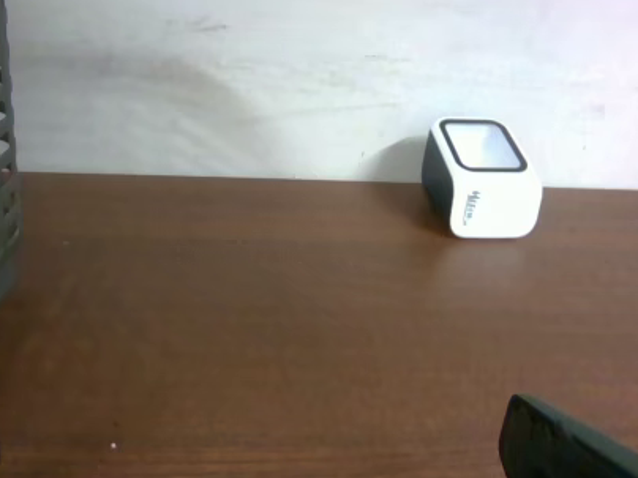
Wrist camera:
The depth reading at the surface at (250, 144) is 61.1 cm.
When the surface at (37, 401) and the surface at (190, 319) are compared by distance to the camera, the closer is the surface at (37, 401).
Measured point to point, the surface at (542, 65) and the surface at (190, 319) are 48.0 cm apart.
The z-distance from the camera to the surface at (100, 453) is 27.3 cm.
